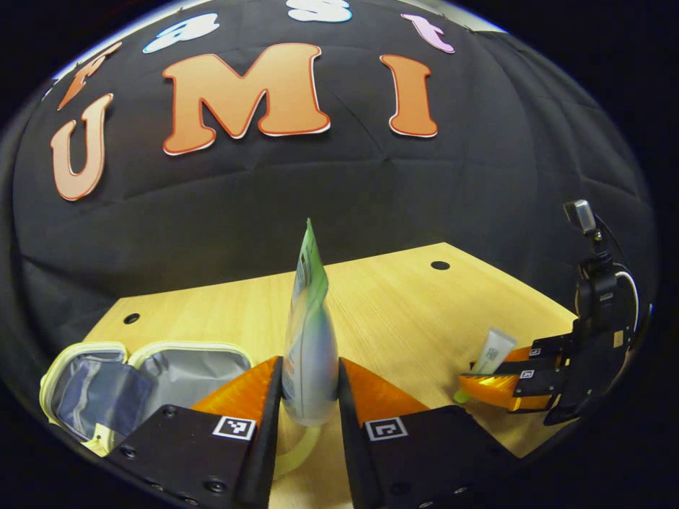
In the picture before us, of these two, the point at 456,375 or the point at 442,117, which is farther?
the point at 442,117

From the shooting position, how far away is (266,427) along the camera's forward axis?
60mm

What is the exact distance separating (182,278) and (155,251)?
4.73 inches

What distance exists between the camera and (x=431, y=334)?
378mm

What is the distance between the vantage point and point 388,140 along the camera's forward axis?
1.774ft

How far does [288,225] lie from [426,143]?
0.471 metres

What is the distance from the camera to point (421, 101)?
47.3 centimetres

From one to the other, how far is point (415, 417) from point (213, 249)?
592 mm

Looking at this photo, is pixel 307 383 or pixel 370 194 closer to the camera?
pixel 307 383

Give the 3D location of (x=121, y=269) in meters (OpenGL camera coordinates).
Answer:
(-0.628, -0.046, -0.447)

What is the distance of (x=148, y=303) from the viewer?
0.492m

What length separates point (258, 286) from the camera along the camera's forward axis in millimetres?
580

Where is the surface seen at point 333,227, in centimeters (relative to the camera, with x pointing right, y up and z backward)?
(-1.5, 8.2, -61.6)

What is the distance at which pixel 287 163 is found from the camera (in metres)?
0.489

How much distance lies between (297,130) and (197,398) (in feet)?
2.053

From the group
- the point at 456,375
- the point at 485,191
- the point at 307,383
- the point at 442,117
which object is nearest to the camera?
the point at 307,383

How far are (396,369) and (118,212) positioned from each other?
732 mm

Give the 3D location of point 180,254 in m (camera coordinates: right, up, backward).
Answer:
(-0.416, 0.001, -0.503)

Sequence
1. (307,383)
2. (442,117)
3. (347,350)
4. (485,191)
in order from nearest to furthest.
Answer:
(307,383) < (347,350) < (442,117) < (485,191)

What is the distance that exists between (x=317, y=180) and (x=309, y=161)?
2.33 inches

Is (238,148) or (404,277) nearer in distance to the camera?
(238,148)

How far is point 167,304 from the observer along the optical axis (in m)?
0.495

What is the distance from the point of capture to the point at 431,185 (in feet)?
2.092
